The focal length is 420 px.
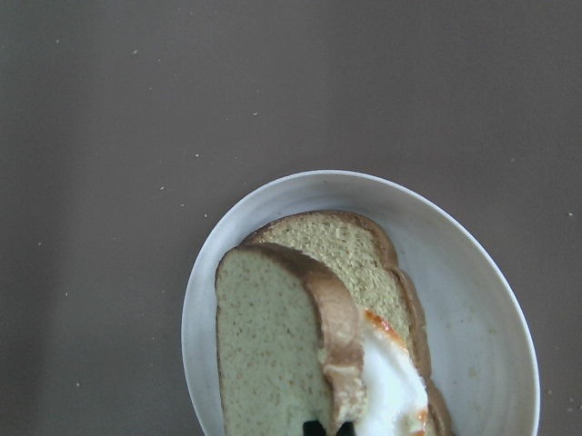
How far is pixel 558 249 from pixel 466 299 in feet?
0.15

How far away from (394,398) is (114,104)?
0.998ft

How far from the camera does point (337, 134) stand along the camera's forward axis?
24.8 centimetres

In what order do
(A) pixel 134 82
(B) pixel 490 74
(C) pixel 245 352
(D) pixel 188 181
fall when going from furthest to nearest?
1. (A) pixel 134 82
2. (D) pixel 188 181
3. (B) pixel 490 74
4. (C) pixel 245 352

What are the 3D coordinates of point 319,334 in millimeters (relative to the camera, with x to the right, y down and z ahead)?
(9, 37, 132)

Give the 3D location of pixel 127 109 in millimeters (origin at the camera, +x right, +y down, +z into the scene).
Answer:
(-133, -87, 340)

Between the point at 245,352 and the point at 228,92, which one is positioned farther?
the point at 228,92

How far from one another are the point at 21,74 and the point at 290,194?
0.35 metres

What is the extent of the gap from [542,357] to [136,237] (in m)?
0.28

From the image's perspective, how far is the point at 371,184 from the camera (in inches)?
8.34

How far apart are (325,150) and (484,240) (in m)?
0.10

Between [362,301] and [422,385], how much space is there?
0.158 feet

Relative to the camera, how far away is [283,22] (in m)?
0.27

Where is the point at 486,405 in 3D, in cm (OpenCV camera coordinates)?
(9.3, 9.1, 20.1)

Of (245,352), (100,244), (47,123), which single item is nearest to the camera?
(245,352)

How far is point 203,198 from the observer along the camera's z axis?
30.1cm

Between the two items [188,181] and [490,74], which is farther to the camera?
[188,181]

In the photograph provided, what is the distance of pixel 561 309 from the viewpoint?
0.632 feet

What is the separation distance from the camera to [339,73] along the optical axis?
0.25 m

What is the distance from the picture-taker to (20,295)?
1.386 feet

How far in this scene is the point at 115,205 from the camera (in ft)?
1.14

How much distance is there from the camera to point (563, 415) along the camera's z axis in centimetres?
19.2
